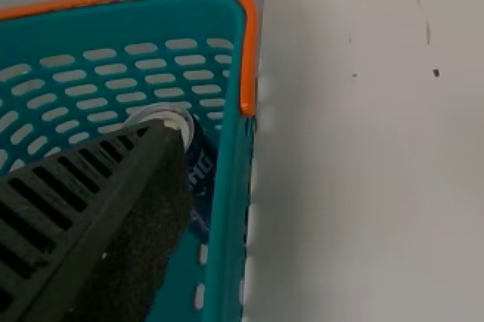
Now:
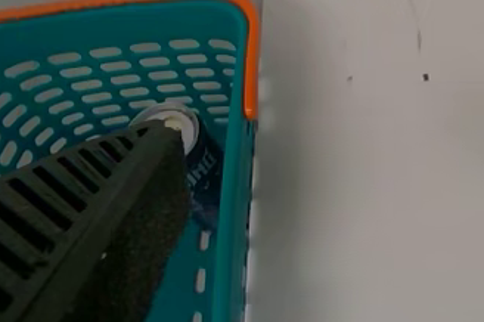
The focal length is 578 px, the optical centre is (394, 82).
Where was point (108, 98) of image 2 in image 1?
[104, 103]
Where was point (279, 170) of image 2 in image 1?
[279, 173]
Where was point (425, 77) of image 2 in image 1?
[435, 73]
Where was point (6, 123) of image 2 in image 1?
out of view
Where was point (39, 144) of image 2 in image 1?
[31, 152]
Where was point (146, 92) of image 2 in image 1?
[143, 97]
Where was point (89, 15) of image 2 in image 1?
[81, 14]
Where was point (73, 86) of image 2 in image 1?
[66, 91]
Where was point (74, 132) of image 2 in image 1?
[69, 141]
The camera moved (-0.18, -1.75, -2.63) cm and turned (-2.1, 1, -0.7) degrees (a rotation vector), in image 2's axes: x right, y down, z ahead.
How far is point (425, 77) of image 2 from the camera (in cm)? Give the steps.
In image 1: (435, 73)
Lens distortion: small
Corrected for the turn = (435, 73) rotated by (2.1, -1, 0.7) degrees = (425, 52)
Disparity in y = 52 - 77 = -25 px
Pixels from centre = 52 - 82 = -30 px
Depth = (focal length · move down - pixels from centre · move ahead) / disparity = (578 · (-1.75) - (-30) · (-2.63)) / (-25) = (-1011.5 - 78.9) / (-25) = -1090.4 / (-25) = 43.6 cm
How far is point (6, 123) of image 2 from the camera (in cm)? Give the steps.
In image 1: out of view, so can't triangulate
Estimated depth ≈ 48.7 cm
